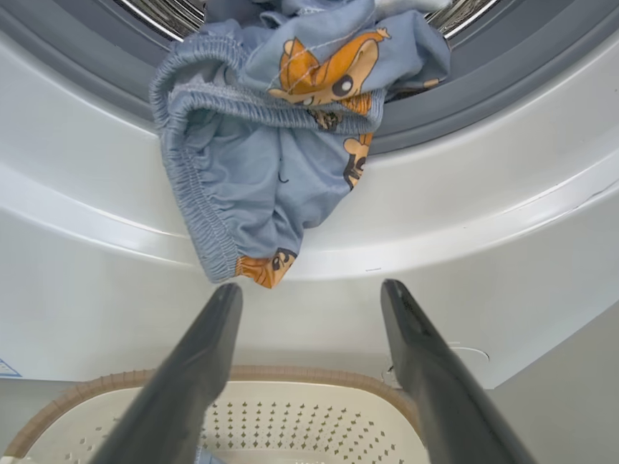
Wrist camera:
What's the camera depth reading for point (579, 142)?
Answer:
18.1 cm
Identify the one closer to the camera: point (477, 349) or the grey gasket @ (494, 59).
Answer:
the grey gasket @ (494, 59)
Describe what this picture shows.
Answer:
A two-fingered gripper is in front of the open door of a white front-loading laundry machine, with blue fabric printed with orange cartoon animals hanging out of it and a cream perforated basket below.
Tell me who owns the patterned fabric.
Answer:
I can't tell from the photo who owns the fabric.
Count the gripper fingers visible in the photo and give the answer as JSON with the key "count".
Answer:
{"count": 2}
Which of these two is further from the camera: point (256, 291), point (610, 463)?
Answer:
point (610, 463)
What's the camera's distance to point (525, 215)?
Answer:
20.5 cm
